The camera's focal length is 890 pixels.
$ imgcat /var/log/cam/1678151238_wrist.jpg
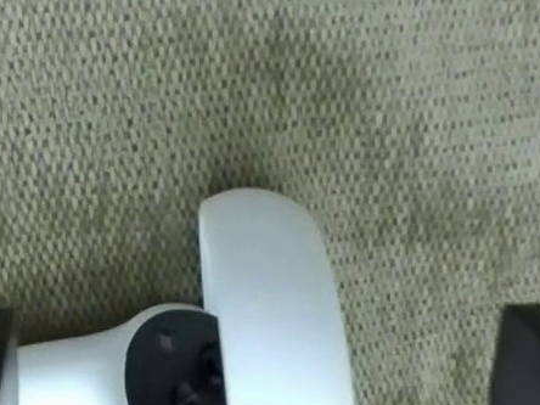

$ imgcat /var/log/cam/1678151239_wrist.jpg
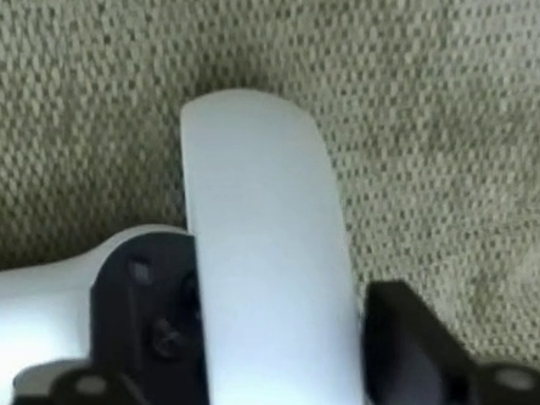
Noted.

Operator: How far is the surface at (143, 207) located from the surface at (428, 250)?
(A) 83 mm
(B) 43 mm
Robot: A
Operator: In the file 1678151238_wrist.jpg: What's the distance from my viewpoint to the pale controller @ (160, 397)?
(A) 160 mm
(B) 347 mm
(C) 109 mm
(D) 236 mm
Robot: D
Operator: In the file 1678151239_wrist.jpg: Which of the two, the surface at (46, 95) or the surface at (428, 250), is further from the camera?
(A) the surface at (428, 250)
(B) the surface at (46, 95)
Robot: A
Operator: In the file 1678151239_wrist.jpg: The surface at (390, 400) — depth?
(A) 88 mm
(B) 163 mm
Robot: B
